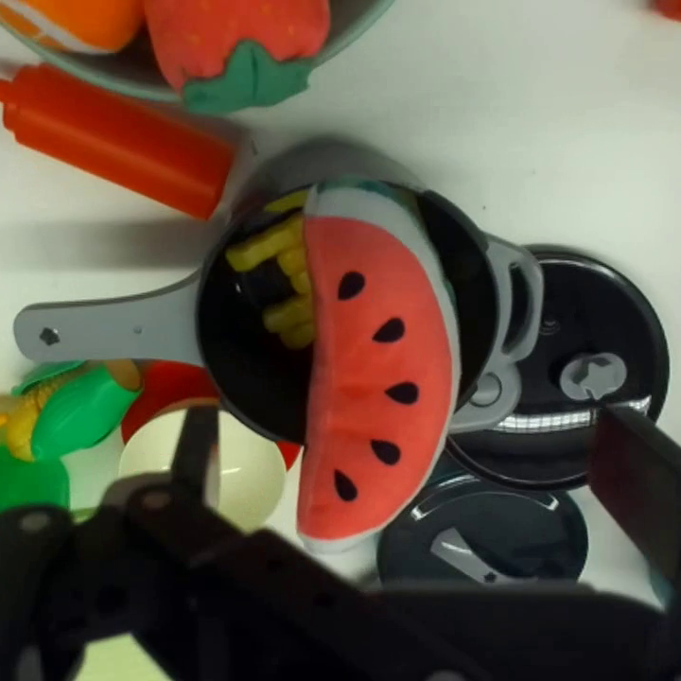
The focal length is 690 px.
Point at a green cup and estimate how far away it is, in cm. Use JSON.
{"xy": [3, 483], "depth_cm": 33.2}
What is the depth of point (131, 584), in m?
0.114
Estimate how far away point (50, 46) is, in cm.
20.6
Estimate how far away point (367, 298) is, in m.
0.214
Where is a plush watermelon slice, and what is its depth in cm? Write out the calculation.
Position in the image: (385, 351)
Endpoints: (377, 530), (384, 185)
Apparent span = sqrt((384 - 377)**2 + (530 - 185)**2) = 345 px
Physical span ~ 11.1 cm
Depth = focal length * physical span / apparent span = 690 * 11.1 / 345 = 22.2 cm
